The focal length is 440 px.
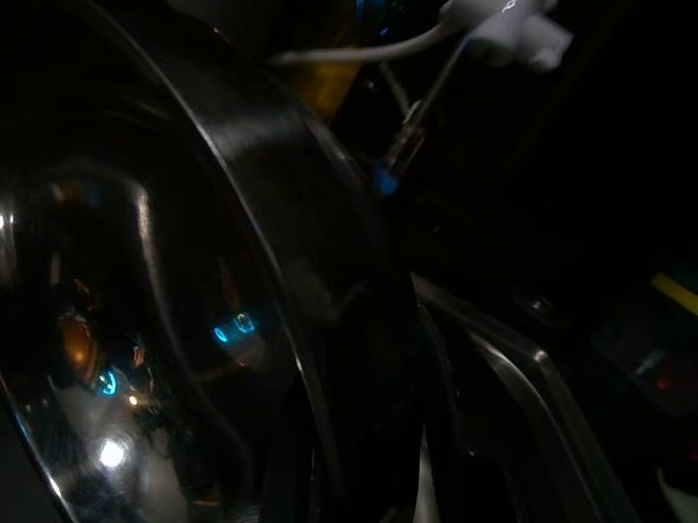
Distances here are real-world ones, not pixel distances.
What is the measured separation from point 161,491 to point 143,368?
0.046 m

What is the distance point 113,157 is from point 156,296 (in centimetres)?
5.2

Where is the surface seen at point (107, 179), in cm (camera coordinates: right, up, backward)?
(-8.1, 2.5, -14.7)

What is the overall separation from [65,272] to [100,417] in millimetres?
59

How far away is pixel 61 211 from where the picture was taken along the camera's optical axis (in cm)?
15.5

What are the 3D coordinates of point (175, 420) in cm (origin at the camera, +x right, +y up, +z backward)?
(-6.6, -6.3, -16.7)

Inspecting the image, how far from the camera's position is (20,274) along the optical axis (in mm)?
161

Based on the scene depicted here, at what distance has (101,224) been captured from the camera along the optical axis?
0.157 m

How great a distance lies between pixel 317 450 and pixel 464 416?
0.072 feet

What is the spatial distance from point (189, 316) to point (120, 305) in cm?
2.9

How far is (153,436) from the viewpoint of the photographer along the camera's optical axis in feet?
0.555

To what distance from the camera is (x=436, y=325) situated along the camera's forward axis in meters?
0.079

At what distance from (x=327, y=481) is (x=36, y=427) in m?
0.161

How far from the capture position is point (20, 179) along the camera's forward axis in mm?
146

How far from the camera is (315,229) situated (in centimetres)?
6.3

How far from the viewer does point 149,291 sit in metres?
0.163

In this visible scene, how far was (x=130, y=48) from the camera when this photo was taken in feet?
0.186

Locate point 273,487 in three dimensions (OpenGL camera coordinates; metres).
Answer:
(-0.011, -0.034, -0.063)
